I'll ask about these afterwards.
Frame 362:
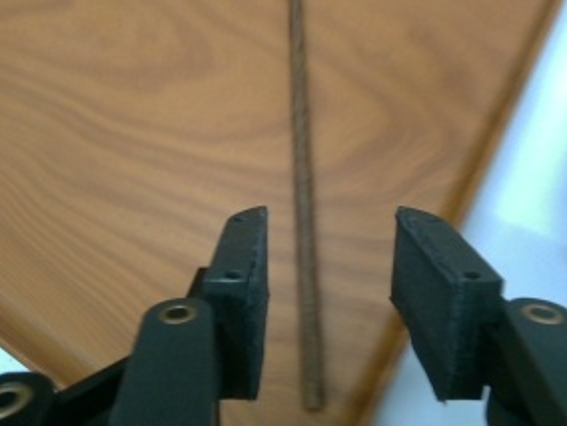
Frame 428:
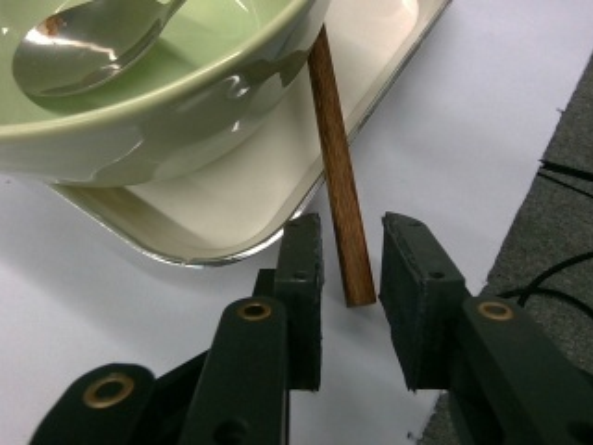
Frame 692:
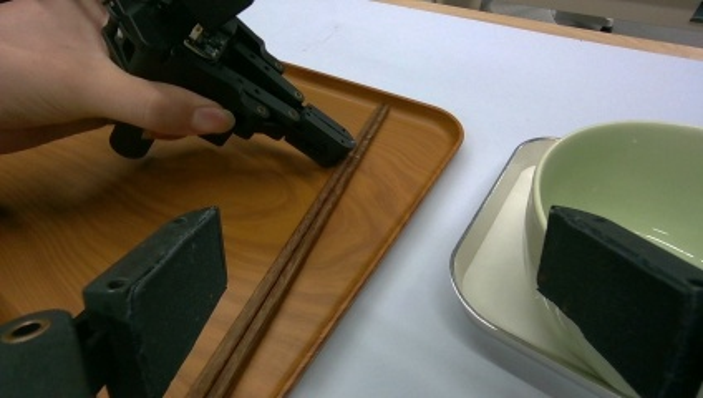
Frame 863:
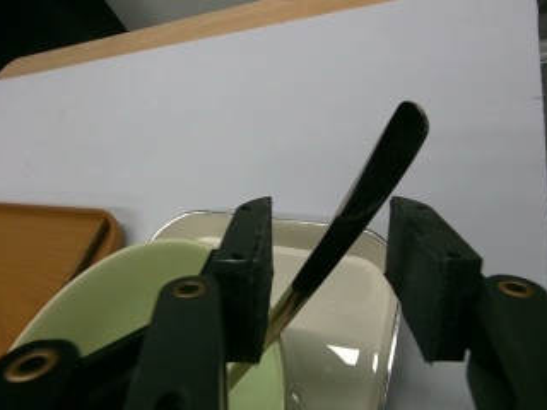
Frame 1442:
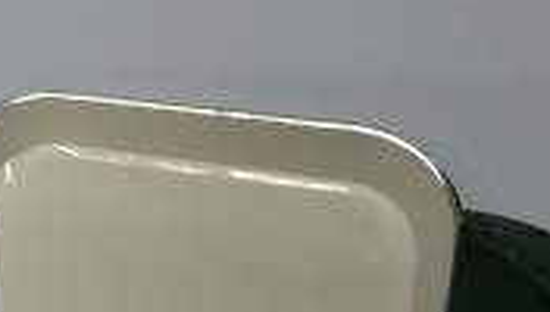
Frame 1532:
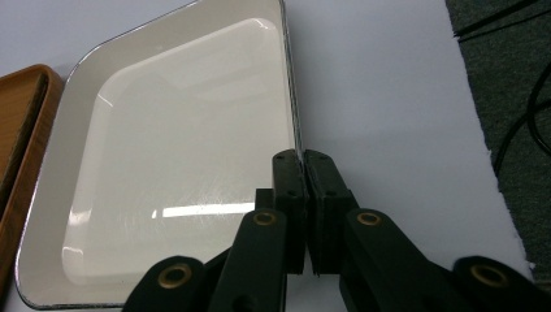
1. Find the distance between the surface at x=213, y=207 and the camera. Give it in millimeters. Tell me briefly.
Estimated at 118 mm.
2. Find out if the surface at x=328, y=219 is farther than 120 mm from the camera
no
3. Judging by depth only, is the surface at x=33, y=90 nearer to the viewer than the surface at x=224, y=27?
no
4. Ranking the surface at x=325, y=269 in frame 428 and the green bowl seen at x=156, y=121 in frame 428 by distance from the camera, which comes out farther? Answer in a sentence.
I'd go with the surface at x=325, y=269 in frame 428.
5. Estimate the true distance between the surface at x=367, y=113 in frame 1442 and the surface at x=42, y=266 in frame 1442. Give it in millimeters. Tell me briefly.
Around 111 mm.
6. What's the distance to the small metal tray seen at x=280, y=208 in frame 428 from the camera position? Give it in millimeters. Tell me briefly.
Close to 126 mm.
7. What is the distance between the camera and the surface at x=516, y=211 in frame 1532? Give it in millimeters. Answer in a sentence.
It's about 605 mm away.
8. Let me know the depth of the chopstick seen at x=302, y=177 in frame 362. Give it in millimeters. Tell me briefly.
Approximately 167 mm.
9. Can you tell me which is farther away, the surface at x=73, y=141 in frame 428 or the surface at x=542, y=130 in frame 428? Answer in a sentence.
The surface at x=542, y=130 in frame 428 is more distant.
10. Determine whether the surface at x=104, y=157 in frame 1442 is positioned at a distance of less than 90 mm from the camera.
no
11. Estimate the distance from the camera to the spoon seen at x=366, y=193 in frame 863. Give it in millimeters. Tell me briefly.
About 64 mm.
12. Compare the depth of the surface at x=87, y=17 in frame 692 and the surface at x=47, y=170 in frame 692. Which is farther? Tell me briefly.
the surface at x=47, y=170 in frame 692
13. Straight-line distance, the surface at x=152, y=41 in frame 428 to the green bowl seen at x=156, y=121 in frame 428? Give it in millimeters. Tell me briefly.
Roughly 66 mm in a straight line.
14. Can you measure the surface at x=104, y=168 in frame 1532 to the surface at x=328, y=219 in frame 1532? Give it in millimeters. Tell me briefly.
Around 152 mm.
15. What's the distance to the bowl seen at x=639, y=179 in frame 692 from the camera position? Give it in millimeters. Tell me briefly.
Somewhere near 168 mm.
